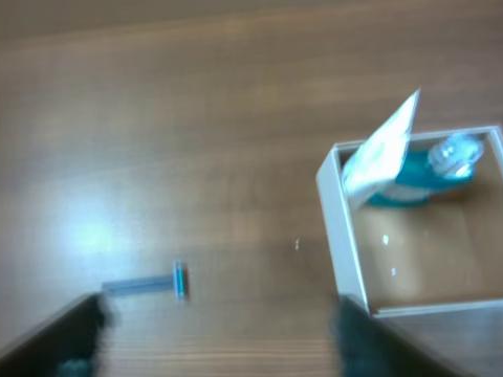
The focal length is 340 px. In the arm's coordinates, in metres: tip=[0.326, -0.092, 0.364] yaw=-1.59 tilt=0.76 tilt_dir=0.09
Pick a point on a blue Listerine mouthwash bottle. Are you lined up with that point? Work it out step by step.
Blue Listerine mouthwash bottle: pixel (438, 168)
Where the gripper would land if it went straight down: (248, 298)
Error right in the picture ~ 0.187 m
Error up in the picture ~ 0.123 m
Picture right, in the arm's axes = (cos(yaw), sin(yaw)) = (cos(-1.59), sin(-1.59)) = (-0.019, -1.000)
Picture up, in the arm's axes = (-sin(yaw), cos(yaw)) = (1.000, -0.019)
Move = error right * picture right + error up * picture up = 0.187 * (-0.019, -1.000) + 0.123 * (1.000, -0.019) = (0.119, -0.189) m
Target = tip + move = (0.326, -0.092) + (0.119, -0.189) = (0.445, -0.281) m
Length of the move = sqrt(0.119**2 + (-0.189)**2) = 0.223 m
Lined up (within 0.02 m)? 0.223 >= 0.02, so no
